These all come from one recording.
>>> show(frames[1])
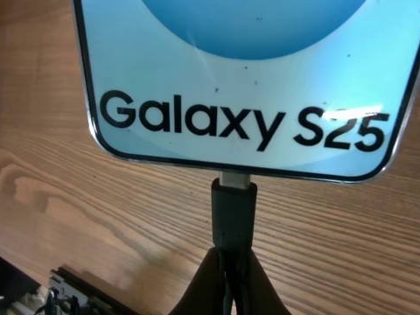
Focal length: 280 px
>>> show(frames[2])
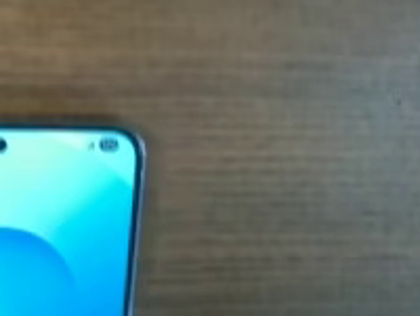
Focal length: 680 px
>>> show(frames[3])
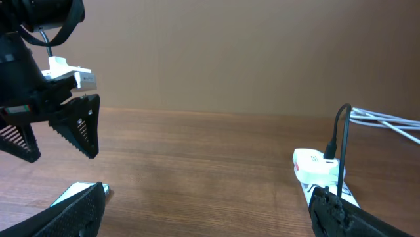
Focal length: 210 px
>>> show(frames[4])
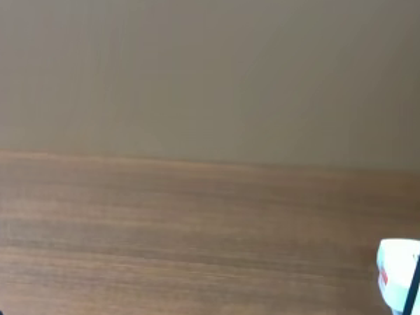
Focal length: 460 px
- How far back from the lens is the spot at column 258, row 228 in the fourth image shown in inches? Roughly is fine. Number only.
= 19
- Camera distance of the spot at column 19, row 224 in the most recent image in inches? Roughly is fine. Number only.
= 19
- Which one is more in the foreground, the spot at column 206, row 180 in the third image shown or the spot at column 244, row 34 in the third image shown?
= spot at column 206, row 180 in the third image shown
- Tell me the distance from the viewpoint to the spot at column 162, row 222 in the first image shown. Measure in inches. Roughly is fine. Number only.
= 16
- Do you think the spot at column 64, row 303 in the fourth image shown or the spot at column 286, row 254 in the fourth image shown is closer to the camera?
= spot at column 64, row 303 in the fourth image shown
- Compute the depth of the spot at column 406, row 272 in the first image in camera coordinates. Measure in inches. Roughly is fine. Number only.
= 10
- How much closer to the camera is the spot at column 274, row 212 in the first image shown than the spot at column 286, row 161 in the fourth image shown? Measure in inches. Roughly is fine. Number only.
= 13
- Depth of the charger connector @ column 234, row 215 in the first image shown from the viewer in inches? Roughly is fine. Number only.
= 3
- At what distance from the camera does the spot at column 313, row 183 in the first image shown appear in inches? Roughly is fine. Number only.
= 11
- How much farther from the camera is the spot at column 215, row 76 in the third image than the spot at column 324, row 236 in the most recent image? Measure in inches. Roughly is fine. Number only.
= 5
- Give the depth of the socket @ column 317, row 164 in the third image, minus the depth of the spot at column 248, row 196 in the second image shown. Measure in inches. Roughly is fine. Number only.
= 5
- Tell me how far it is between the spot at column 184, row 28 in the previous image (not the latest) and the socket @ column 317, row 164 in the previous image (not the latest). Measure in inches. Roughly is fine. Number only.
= 18
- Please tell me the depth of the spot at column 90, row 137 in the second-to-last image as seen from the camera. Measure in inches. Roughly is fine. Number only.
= 11
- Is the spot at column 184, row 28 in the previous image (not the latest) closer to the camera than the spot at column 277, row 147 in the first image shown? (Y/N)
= N.
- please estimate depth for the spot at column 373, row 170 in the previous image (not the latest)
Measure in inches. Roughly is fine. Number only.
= 16
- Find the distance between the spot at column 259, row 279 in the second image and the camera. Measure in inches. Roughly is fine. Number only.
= 8
